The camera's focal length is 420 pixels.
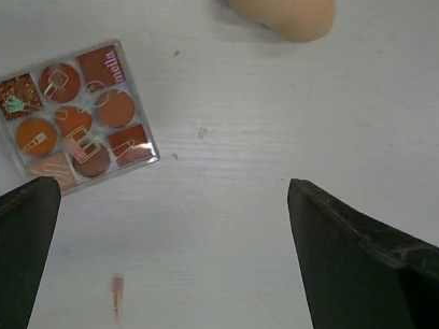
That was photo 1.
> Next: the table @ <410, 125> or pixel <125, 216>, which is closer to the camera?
Pixel <125, 216>, by the look of it.
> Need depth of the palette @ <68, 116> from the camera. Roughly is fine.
Roughly 20cm.
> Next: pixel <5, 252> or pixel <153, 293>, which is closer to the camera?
Pixel <5, 252>, by the look of it.
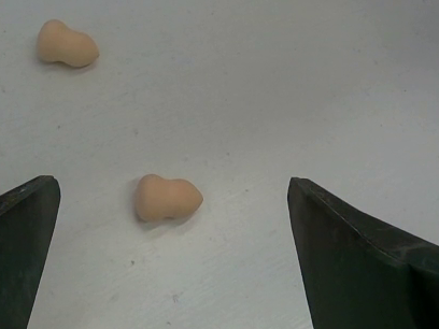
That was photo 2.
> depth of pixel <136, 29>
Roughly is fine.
About 43cm.
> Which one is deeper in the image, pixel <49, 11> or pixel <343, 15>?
Pixel <343, 15> is the farther one.
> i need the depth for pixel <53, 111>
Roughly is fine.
Its depth is about 38cm.
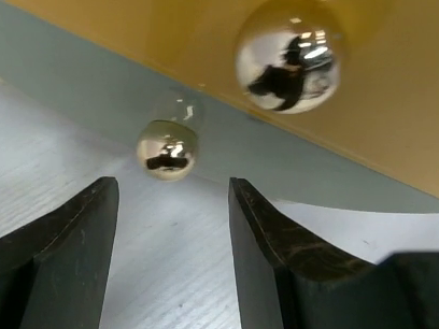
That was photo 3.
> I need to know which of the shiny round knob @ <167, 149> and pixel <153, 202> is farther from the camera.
The farther one is pixel <153, 202>.
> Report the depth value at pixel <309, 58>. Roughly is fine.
It's 8cm away.
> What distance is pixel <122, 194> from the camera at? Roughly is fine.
Around 20cm.
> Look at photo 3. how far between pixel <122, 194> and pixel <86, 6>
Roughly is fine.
I'd say 12cm.
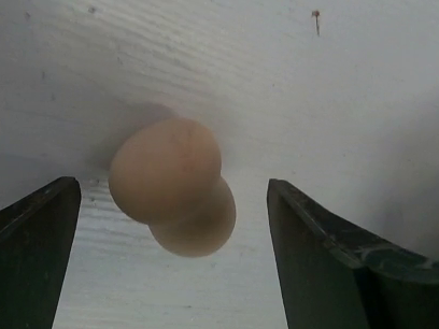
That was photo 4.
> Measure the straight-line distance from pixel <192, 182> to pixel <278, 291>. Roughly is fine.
Looks like 11cm.
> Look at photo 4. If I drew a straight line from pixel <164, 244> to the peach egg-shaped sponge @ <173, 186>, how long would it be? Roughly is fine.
My estimate is 3cm.
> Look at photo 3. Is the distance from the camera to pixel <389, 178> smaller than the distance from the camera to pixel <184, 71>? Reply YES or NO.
NO
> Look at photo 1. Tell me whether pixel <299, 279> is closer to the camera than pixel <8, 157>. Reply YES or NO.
NO
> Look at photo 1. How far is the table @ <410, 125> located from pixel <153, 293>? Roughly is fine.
Around 19cm.
